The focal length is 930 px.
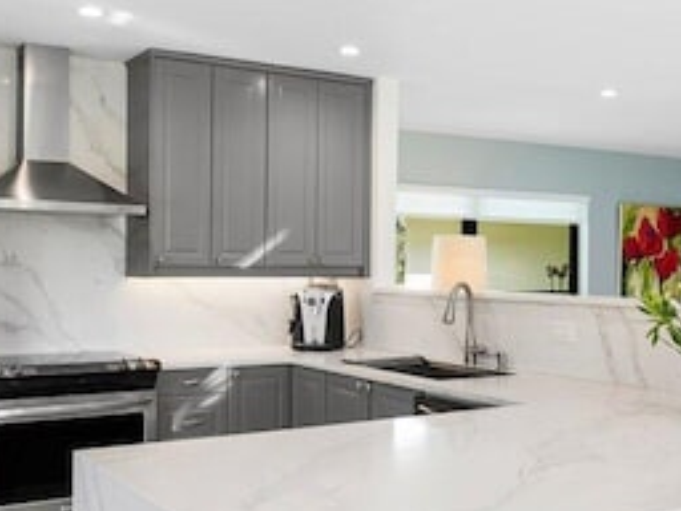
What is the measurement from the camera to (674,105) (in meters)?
6.08

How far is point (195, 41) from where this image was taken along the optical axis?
174 inches

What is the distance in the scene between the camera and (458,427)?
2.52 meters

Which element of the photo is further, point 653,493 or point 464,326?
point 464,326

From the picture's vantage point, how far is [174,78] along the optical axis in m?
4.64

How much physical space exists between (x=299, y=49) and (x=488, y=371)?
1801 millimetres

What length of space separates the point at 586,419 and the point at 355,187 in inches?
108

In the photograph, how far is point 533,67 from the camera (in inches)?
198

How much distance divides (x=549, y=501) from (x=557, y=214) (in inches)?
262

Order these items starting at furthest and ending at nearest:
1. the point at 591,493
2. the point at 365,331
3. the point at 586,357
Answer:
the point at 365,331 > the point at 586,357 > the point at 591,493

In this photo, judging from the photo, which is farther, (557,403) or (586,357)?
(586,357)

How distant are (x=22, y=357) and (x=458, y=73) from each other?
107 inches

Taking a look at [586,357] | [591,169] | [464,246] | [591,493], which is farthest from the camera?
[591,169]

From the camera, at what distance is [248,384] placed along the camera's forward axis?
4.51 metres

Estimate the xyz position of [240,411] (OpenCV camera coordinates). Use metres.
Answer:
(-0.48, 0.76, 4.50)

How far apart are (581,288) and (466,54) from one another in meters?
3.93

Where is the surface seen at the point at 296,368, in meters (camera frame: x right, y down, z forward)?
(-0.21, 0.55, 4.55)

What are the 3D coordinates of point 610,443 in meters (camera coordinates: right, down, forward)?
(0.67, 0.47, 2.31)

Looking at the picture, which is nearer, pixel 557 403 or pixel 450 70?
pixel 557 403

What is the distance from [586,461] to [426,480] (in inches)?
16.5

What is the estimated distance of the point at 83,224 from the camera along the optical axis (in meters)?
4.80

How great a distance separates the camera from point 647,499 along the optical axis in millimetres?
1761

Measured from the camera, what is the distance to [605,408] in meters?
2.90
